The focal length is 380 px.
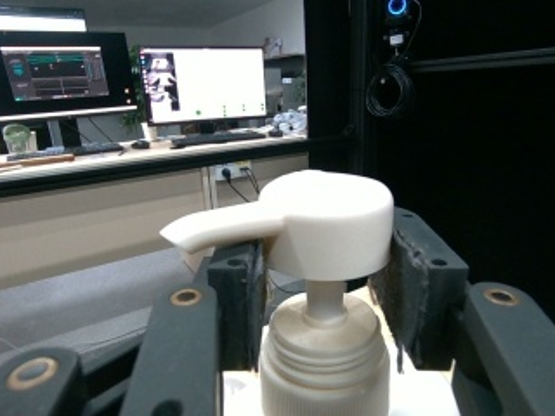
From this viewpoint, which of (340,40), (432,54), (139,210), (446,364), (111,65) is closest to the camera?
(446,364)

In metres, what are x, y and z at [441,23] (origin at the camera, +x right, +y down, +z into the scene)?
(0.507, -0.571, 1.140)

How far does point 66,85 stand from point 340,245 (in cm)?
195.5

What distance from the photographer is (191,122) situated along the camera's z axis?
6.282ft

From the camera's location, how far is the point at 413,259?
0.080 m

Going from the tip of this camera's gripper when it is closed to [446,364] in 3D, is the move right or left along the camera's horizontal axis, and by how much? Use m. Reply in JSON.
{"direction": "right", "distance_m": 0.023}

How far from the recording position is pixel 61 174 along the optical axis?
96.0 cm

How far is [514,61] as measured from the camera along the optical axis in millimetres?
988

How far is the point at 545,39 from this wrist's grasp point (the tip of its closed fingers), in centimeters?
115.1

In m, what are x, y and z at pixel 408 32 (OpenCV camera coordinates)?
(0.424, -0.569, 1.199)

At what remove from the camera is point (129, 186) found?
1543mm

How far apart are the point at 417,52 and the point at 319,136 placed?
0.434 m

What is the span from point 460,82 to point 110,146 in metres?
1.470

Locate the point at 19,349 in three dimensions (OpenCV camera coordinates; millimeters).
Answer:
(-1090, 600, 1617)

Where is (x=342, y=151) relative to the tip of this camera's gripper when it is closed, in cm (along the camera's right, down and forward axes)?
(24.4, -22.9, 136.5)

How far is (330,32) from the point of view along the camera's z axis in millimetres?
1324

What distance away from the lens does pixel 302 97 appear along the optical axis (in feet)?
17.024

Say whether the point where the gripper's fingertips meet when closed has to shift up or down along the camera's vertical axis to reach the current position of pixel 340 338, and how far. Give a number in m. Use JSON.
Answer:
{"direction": "down", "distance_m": 0.021}

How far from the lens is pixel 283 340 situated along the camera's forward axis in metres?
0.082

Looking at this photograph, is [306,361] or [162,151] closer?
[306,361]

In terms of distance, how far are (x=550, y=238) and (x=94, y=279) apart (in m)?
2.166

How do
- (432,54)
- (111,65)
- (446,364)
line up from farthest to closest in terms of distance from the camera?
(111,65), (432,54), (446,364)

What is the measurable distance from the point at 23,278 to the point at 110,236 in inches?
13.11

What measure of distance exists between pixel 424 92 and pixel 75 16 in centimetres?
388.4

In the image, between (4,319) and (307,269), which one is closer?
(307,269)

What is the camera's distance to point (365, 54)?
4.254ft
